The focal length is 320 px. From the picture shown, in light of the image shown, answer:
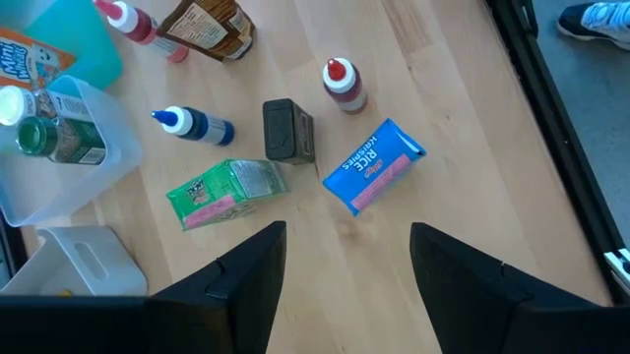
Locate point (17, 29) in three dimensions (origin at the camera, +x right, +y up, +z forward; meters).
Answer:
(-0.470, 0.235, 0.495)

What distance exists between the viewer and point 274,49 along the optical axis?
39.4cm

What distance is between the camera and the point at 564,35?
41.26 inches

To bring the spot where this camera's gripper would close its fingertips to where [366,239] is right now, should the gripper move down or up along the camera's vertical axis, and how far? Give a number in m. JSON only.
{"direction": "down", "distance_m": 0.049}

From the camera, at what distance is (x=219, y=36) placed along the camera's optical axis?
356mm

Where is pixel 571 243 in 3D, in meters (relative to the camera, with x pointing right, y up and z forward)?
(0.254, -0.063, 0.316)

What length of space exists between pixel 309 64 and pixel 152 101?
0.746 feet

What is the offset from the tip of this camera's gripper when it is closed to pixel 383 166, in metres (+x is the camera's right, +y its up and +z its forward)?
(0.038, 0.029, 0.125)

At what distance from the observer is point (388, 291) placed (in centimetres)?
35.9

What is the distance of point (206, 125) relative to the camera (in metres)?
0.348

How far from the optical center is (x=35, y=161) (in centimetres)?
48.4

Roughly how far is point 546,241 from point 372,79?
0.250 m

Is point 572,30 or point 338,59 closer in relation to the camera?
point 338,59

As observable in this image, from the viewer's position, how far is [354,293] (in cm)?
36.8

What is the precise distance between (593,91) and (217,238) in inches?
49.17

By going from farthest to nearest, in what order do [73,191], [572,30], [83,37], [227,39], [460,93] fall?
[572,30] → [83,37] → [73,191] → [227,39] → [460,93]

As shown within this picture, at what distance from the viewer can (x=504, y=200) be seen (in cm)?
33.1

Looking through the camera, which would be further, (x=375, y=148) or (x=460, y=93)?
(x=460, y=93)

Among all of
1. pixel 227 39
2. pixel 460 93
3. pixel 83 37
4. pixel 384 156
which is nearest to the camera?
pixel 384 156

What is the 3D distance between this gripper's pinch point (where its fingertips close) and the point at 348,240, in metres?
0.266

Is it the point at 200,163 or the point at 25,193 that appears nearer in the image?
the point at 200,163

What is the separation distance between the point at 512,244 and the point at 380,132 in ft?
0.678

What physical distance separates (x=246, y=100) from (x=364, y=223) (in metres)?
0.211

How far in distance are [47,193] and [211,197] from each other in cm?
38.1

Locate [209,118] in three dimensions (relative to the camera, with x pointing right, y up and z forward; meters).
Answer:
(-0.122, 0.069, 0.356)

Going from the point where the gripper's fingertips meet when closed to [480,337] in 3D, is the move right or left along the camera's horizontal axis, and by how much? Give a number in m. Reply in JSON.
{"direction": "right", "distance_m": 0.024}

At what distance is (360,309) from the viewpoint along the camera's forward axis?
14.40 inches
